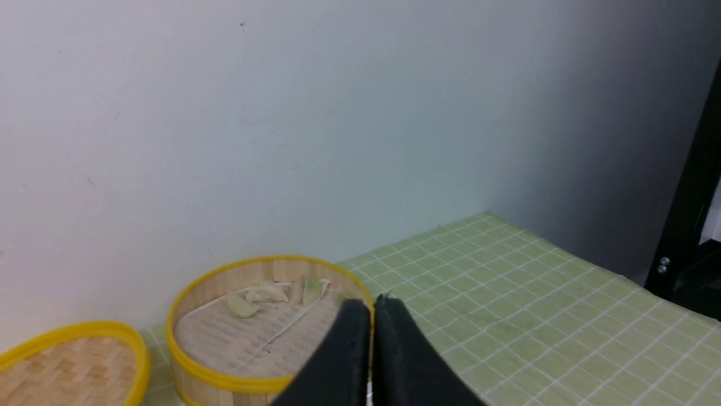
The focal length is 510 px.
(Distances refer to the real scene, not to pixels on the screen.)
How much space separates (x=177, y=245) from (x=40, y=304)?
16.8 centimetres

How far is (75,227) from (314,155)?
326 mm

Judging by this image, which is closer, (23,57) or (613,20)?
(23,57)

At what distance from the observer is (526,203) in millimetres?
1172

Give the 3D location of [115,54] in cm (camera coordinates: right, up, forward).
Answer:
(-26.1, 16.4, 54.0)

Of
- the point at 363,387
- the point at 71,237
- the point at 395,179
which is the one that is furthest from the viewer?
the point at 395,179

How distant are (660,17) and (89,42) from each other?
1.22 m

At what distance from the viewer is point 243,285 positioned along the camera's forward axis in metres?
0.74

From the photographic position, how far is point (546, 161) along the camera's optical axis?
45.28 inches

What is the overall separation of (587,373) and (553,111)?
609mm

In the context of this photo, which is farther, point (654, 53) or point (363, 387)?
point (654, 53)

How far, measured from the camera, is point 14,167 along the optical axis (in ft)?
1.72

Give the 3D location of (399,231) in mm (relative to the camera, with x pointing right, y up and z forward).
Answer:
(69, -41, 947)

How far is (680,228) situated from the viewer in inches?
34.55

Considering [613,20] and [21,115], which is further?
[613,20]

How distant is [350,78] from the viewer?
2.432 feet

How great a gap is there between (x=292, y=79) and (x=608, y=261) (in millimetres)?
1287

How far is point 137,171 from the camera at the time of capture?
60.9cm

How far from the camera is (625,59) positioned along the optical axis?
3.862 ft

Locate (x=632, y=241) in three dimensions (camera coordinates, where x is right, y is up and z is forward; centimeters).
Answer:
(87.0, -10.2, 164.7)

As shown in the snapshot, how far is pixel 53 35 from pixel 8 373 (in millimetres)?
389

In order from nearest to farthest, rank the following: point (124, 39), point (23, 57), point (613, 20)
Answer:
point (23, 57) < point (124, 39) < point (613, 20)

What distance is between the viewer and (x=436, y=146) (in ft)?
3.00
